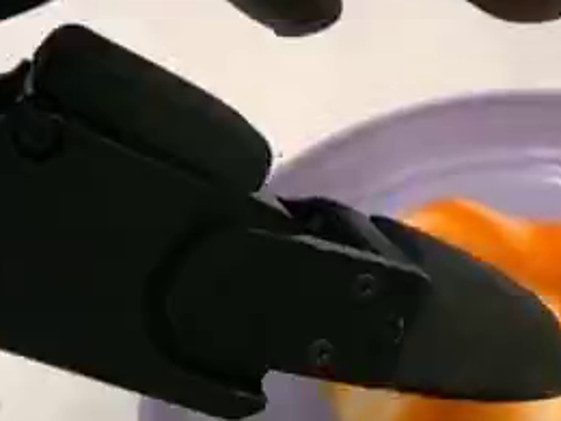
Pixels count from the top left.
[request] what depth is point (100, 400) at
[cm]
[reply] 26.0 cm
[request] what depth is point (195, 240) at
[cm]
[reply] 9.5 cm
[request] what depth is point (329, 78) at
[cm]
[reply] 34.2 cm
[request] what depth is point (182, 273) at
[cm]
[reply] 9.5 cm
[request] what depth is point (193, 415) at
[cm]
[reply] 23.1 cm
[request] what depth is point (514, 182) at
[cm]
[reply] 27.2 cm
